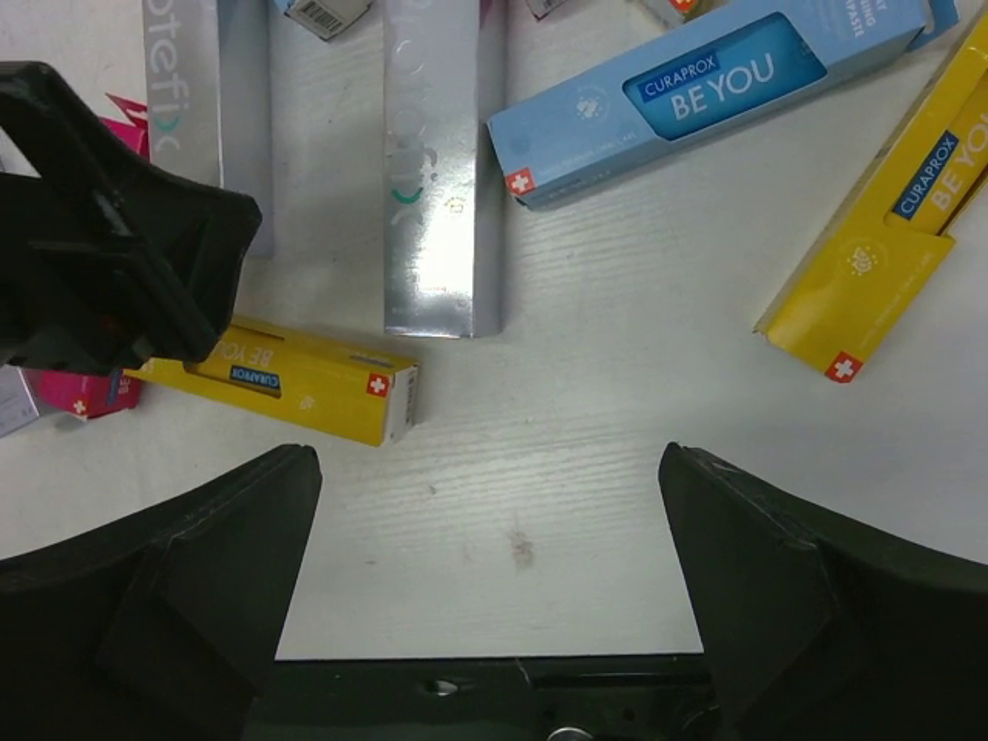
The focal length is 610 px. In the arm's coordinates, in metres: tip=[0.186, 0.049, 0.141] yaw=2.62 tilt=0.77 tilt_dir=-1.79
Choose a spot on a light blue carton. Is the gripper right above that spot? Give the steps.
Light blue carton: pixel (752, 57)
Spot straight below the gripper: (565, 365)
Error right in the image: about 0.072 m
Error up in the image: about 0.126 m
Image right, in the arm's axes = (cos(yaw), sin(yaw)) = (cos(2.62), sin(2.62)) = (-0.867, 0.498)
Image up, in the arm's axes = (-sin(yaw), cos(yaw)) = (-0.498, -0.867)
Move = error right * image right + error up * image up = 0.072 * (-0.867, 0.498) + 0.126 * (-0.498, -0.867) = (-0.125, -0.073) m
New position = tip + move = (0.186, 0.049) + (-0.125, -0.073) = (0.061, -0.024) m
Length of the move = sqrt((-0.125)^2 + (-0.073)^2) = 0.145 m
Lined up (within 0.02 m)? 0.145 >= 0.02, so no
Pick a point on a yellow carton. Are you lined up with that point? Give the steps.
Yellow carton: pixel (314, 382)
Spot straight below the gripper: (565, 365)
Error right in the image: about -0.114 m
Error up in the image: about -0.008 m
Image right, in the arm's axes = (cos(yaw), sin(yaw)) = (cos(2.62), sin(2.62)) = (-0.867, 0.498)
Image up, in the arm's axes = (-sin(yaw), cos(yaw)) = (-0.498, -0.867)
Move = error right * image right + error up * image up = -0.114 * (-0.867, 0.498) + (-0.008) * (-0.498, -0.867) = (0.103, -0.050) m
New position = tip + move = (0.186, 0.049) + (0.103, -0.050) = (0.289, -0.001) m
Length of the move = sqrt(0.103^2 + (-0.050)^2) = 0.114 m
Lined up (within 0.02 m)? 0.114 >= 0.02, so no
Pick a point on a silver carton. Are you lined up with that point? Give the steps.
Silver carton: pixel (443, 47)
Spot straight below the gripper: (565, 365)
Error right in the image: about -0.049 m
Error up in the image: about 0.136 m
Image right, in the arm's axes = (cos(yaw), sin(yaw)) = (cos(2.62), sin(2.62)) = (-0.867, 0.498)
Image up, in the arm's axes = (-sin(yaw), cos(yaw)) = (-0.498, -0.867)
Move = error right * image right + error up * image up = -0.049 * (-0.867, 0.498) + 0.136 * (-0.498, -0.867) = (-0.025, -0.142) m
New position = tip + move = (0.186, 0.049) + (-0.025, -0.142) = (0.161, -0.093) m
Length of the move = sqrt((-0.025)^2 + (-0.142)^2) = 0.144 m
Lined up (within 0.02 m)? 0.144 >= 0.02, so no
